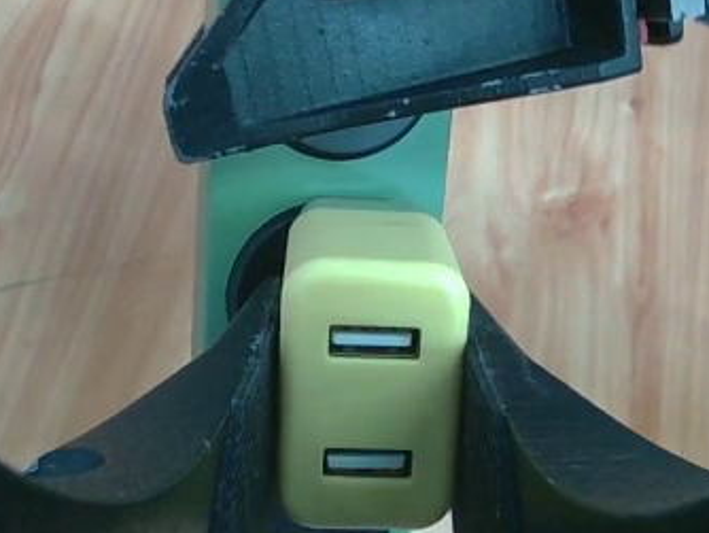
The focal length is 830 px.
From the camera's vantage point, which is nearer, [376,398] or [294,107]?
[376,398]

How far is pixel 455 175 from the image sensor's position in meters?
0.407

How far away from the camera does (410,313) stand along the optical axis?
4.55 inches

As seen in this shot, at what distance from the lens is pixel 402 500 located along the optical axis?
0.123 meters

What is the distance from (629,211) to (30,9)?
31.0 centimetres

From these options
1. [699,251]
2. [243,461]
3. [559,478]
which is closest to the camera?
[559,478]

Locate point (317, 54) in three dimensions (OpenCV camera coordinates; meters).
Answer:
(-0.006, -0.036, 0.138)

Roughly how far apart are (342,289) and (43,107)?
286 mm

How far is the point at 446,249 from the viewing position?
125 millimetres

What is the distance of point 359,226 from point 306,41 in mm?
33

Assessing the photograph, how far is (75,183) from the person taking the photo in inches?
13.84

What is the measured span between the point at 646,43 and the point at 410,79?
0.044m

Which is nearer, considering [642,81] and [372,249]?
[372,249]

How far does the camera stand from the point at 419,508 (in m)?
0.123

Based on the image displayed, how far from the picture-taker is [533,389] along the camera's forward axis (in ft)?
0.327

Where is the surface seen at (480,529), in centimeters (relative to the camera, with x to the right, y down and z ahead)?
(1.6, 3.3, 10.6)

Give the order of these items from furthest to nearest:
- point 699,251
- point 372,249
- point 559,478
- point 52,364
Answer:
1. point 699,251
2. point 52,364
3. point 372,249
4. point 559,478

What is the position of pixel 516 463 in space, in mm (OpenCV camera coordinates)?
(16, 19, 82)

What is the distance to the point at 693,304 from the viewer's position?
1.387ft

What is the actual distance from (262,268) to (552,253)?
0.279 meters

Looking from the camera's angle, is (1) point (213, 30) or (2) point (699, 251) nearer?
(1) point (213, 30)

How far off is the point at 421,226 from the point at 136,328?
229 millimetres

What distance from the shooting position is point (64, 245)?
342mm
